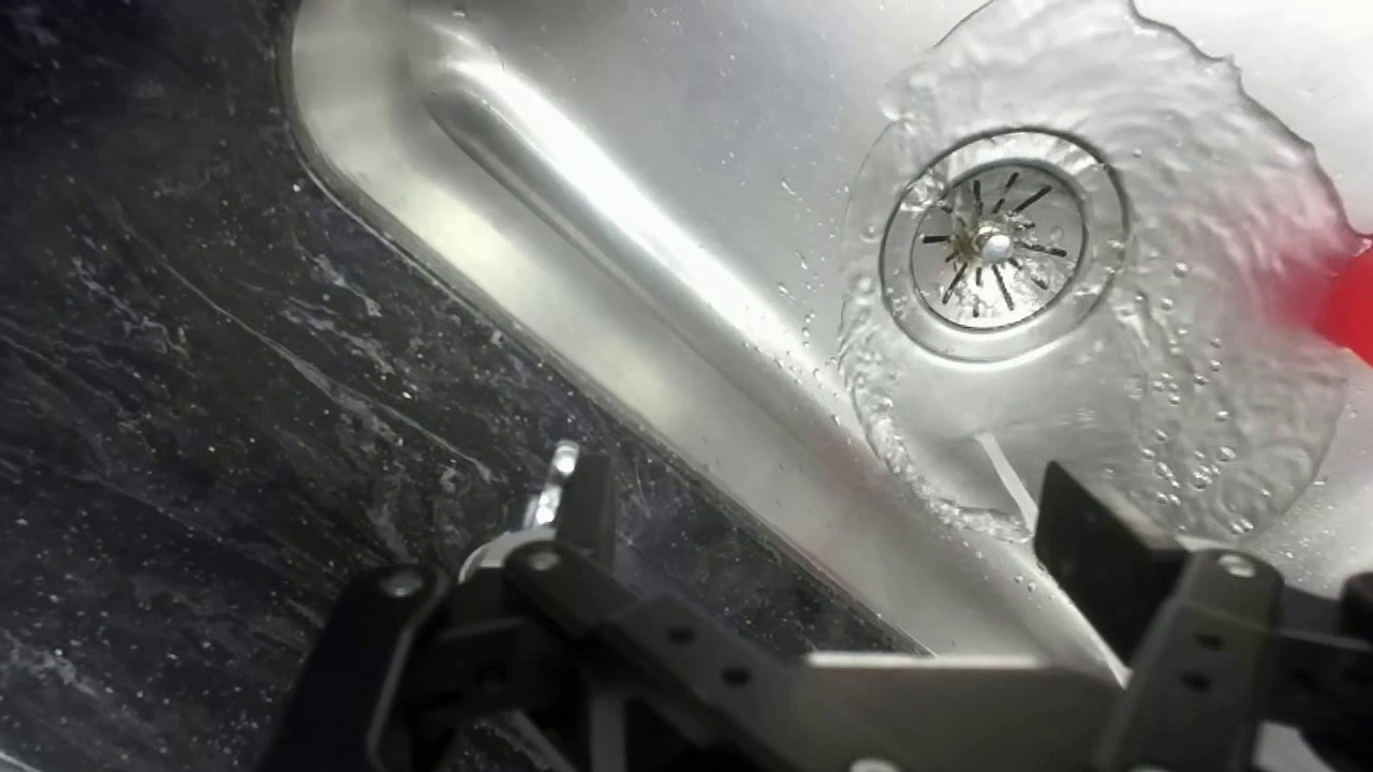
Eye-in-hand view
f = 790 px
<question>Depth estimate for the drain strainer near (x=1003, y=242), please. Report lengths in centimeters. Roughly is fine.</question>
<answer>37 cm</answer>
<question>Looking at the drain strainer near (x=1003, y=242), how wide is it (centimeters)? Roughly is fine.</question>
<answer>11 cm</answer>
